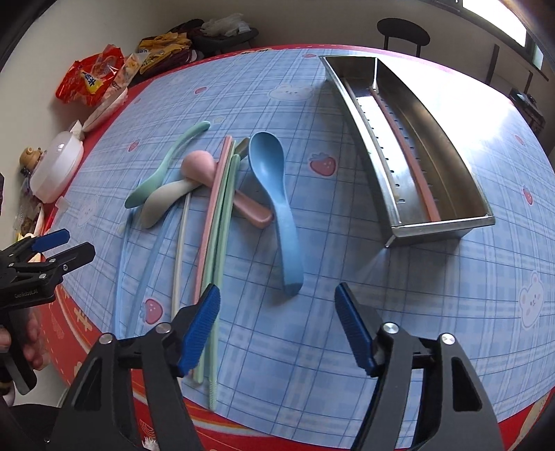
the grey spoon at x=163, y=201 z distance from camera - 194 millimeters
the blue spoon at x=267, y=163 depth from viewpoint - 188 millimeters
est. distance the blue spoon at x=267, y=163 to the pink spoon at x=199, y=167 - 70 millimeters
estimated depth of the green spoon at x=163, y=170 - 223 millimeters
